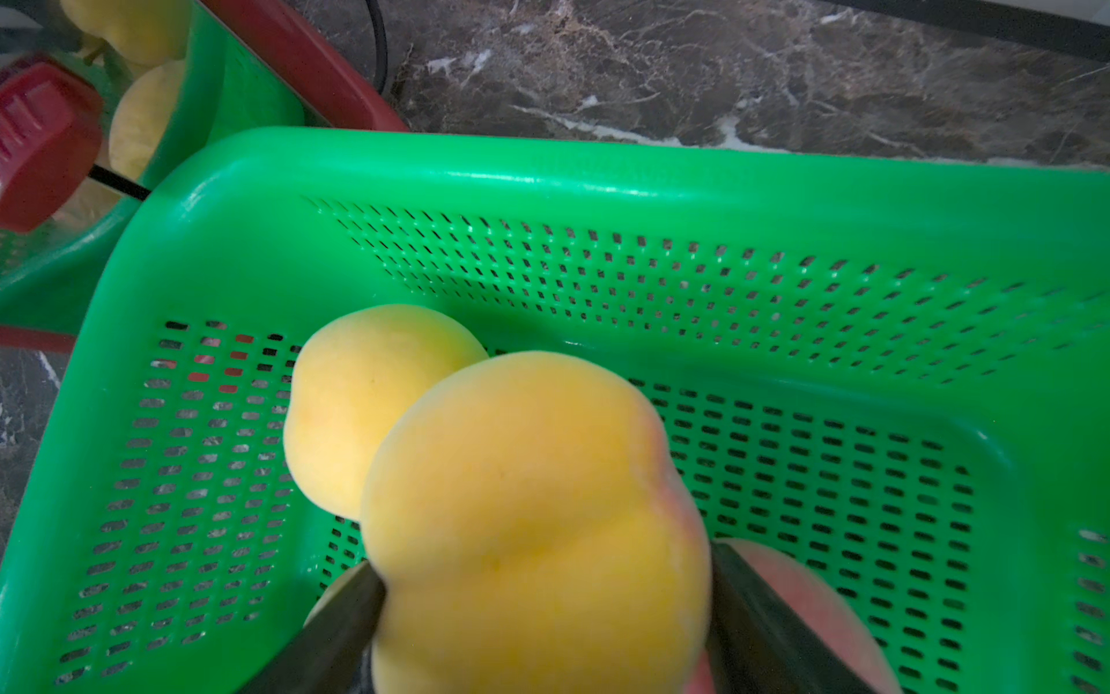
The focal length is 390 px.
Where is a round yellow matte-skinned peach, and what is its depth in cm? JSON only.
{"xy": [506, 538], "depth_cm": 6.7}
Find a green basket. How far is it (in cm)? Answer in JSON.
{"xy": [853, 319], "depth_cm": 12.0}
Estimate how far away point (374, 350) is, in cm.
13.6
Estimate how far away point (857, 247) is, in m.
0.09
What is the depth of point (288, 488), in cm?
20.2
